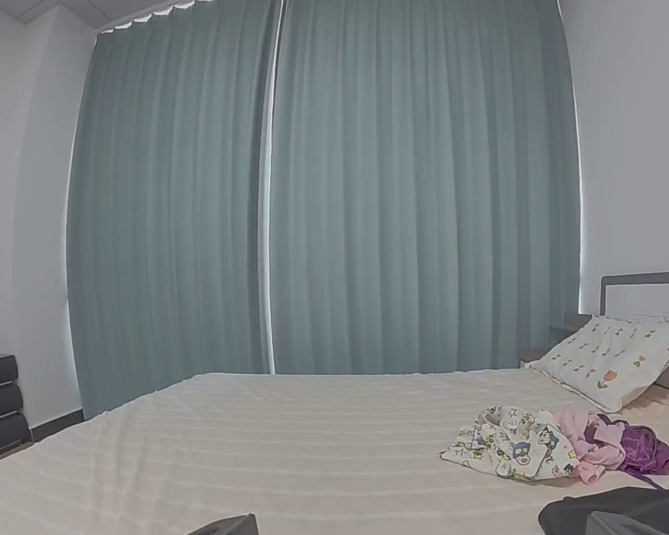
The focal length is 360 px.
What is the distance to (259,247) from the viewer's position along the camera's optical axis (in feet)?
6.851

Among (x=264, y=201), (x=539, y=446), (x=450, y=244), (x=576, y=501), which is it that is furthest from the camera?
(x=264, y=201)

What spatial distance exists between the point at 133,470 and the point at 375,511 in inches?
21.97

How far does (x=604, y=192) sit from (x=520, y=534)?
1.728 metres

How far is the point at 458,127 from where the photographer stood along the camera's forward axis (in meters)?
1.944

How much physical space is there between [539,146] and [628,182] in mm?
658

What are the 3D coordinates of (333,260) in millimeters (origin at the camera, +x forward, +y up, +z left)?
(2016, 39, 8)

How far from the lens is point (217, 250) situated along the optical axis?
2140mm

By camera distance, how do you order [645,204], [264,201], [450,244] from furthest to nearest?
[264,201]
[450,244]
[645,204]

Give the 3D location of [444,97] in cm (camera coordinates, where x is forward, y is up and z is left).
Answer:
(197.0, 100.6, -58.8)

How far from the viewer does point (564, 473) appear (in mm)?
483

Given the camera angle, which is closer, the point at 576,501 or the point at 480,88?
the point at 576,501

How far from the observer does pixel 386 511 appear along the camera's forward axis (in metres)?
0.509

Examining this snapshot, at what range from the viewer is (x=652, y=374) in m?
0.789

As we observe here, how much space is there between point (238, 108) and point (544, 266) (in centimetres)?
203.0

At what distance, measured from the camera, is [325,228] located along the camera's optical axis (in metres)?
2.037

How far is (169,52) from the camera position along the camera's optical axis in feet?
7.694

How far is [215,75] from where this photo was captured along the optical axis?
2.249 m

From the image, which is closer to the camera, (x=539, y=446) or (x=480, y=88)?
(x=539, y=446)

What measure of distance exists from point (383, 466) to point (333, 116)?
6.256 feet

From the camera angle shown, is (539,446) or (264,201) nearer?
(539,446)

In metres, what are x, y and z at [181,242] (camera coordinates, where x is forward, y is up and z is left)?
(2.196, 0.170, 0.929)

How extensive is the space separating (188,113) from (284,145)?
0.715m
